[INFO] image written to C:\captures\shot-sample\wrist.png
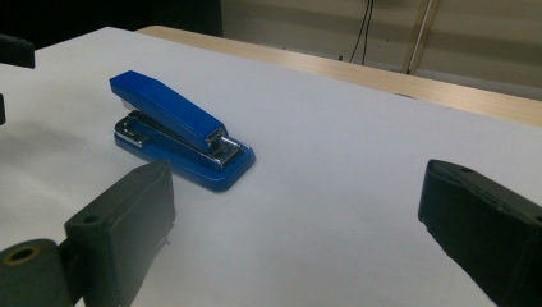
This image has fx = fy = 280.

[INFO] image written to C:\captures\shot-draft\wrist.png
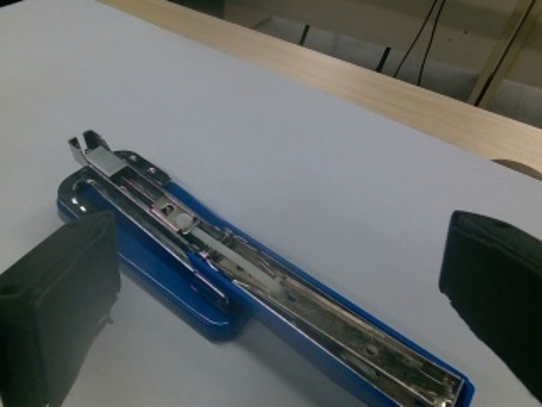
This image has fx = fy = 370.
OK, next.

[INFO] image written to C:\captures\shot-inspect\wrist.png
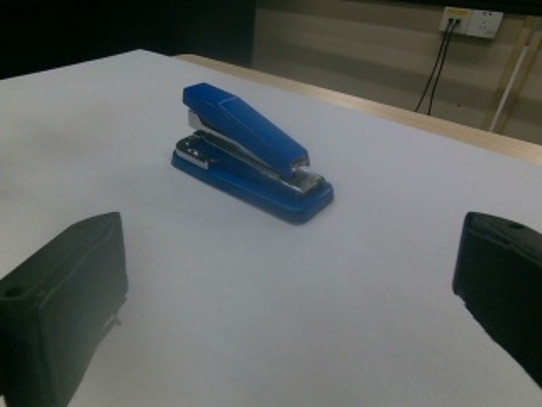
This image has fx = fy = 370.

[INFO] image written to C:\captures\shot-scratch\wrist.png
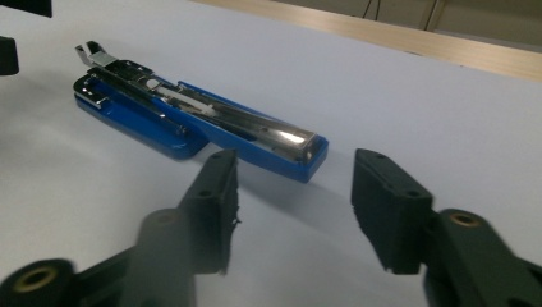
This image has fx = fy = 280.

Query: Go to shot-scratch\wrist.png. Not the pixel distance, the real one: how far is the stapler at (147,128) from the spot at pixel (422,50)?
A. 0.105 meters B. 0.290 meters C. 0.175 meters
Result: B.
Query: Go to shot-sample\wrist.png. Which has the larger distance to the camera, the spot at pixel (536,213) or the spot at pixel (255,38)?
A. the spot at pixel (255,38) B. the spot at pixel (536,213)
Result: A.
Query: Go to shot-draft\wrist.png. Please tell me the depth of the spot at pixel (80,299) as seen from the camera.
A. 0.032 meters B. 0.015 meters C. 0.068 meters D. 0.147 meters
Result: C.
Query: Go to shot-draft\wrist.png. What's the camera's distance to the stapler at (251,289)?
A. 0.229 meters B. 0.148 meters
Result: B.
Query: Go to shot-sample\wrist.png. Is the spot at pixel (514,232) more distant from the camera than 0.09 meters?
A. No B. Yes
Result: A.
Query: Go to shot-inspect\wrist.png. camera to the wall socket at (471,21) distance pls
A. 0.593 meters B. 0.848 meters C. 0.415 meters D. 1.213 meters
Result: D.
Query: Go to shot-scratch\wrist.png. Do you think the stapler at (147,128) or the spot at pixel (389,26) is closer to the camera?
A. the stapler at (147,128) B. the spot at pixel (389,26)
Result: A.
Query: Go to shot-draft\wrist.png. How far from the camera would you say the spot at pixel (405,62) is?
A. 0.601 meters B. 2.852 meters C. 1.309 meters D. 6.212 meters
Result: C.
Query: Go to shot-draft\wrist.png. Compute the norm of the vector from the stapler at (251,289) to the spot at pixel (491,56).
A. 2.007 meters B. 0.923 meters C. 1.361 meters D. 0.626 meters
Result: C.
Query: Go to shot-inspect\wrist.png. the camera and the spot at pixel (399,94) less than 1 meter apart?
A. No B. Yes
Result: A.
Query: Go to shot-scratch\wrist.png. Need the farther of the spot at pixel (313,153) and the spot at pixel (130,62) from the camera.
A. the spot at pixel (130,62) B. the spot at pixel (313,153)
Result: A.
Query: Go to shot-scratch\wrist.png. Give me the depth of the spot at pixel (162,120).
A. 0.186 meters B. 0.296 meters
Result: A.
